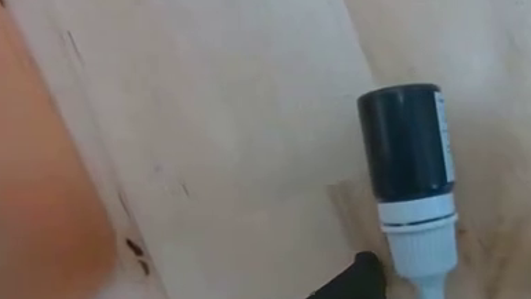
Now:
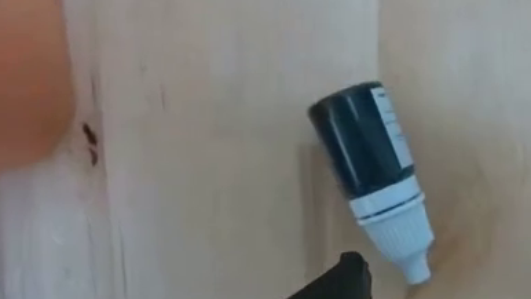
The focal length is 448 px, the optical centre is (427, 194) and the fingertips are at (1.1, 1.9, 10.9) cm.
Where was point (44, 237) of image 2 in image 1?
out of view
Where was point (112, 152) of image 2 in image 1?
[158, 255]
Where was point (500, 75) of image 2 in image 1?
[500, 39]
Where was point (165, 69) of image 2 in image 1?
[178, 161]
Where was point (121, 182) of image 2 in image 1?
[177, 281]
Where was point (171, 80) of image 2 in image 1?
[186, 169]
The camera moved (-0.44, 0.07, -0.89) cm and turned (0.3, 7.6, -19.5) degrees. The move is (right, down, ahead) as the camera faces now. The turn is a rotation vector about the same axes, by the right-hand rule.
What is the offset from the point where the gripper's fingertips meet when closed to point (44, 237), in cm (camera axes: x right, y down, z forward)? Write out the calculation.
Same point in image 1: out of view, so can't triangulate
Depth by eye ≈ 11.4 cm
Right of the camera ≈ -9.9 cm
Down from the camera ≈ 1.1 cm
From the fingertips = (right, down, depth) - fingertips = (-9.9, 1.1, 11.4) - (1.1, 1.9, 10.9) = (-11.0, -0.8, 0.5) cm
Between the fingers? no
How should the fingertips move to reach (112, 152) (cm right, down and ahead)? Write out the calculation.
Same point in image 1: (158, 255)
Lens distortion: small
Corrected for the turn = (158, 255) rotated by (-0.3, -7.6, 19.5) degrees = (64, 150)
Shift in x = 64 - 112 = -48 px
Pixels from centre = 64 - 427 = -363 px
Depth = (focal length * move right - pixels from centre * move ahead) / shift = (448 * (-0.44) - (-363) * (-0.89)) / (-48) = (-197.12 - 323.07) / (-48) = -520.19 / (-48) = 10.8 cm
Right of the camera = (x - centre x) * depth / focal length = (112 - 427) * 10.8 / 448 = -7.6 cm
Down from the camera = (y - centre y) * depth / focal length = (152 - 194) * 10.8 / 448 = -1.0 cm
From the fingertips = (right, down, depth) - fingertips = (-7.6, -1.0, 10.8) - (1.1, 1.9, 10.9) = (-8.7, -2.9, -0.1) cm
Between the fingers? no
